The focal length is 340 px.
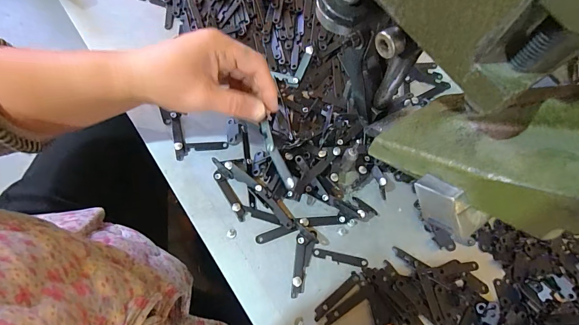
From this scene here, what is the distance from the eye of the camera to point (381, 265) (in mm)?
313

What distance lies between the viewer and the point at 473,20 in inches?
3.58

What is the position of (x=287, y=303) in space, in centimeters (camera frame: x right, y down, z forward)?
(-0.1, 12.6, 29.9)

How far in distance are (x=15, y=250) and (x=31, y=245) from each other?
13mm

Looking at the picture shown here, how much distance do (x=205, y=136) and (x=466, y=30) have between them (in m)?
0.30

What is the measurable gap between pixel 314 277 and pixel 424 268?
103mm

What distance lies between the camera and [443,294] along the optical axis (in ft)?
0.99

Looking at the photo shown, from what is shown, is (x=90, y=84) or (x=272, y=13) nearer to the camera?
(x=90, y=84)

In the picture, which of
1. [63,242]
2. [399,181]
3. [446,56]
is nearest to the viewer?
[446,56]

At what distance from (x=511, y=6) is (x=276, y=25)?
355mm

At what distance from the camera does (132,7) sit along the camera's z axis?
0.42 metres

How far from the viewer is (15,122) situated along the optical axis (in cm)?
28.4

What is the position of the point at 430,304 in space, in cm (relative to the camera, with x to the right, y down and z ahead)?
(12.8, 12.8, 29.9)

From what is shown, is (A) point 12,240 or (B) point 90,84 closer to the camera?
(A) point 12,240

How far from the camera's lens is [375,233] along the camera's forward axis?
1.065 feet

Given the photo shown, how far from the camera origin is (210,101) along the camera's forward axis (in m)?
0.28

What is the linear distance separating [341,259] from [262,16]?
297 mm

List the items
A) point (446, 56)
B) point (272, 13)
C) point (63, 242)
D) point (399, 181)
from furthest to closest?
point (272, 13) → point (399, 181) → point (63, 242) → point (446, 56)

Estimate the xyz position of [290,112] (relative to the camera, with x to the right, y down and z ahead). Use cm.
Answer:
(0.2, -5.5, 37.0)

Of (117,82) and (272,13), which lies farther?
(272,13)

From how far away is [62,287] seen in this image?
0.24 meters

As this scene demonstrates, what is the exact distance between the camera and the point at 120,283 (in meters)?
0.27

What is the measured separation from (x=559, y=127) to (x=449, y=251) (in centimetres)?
24.1
